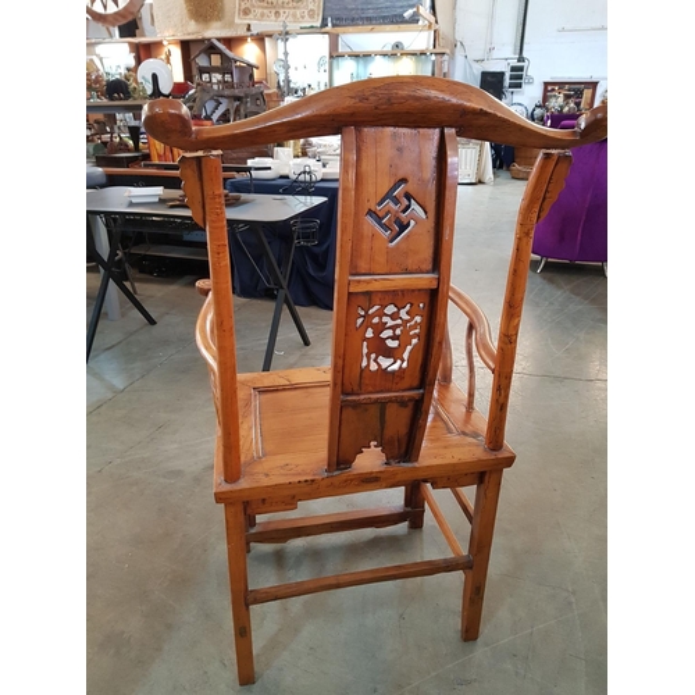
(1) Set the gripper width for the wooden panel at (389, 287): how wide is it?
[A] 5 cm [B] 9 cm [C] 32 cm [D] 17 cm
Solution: [D]
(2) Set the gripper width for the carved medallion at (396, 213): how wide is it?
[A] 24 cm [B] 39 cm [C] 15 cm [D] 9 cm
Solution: [D]
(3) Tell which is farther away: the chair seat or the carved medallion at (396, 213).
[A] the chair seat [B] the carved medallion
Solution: [A]
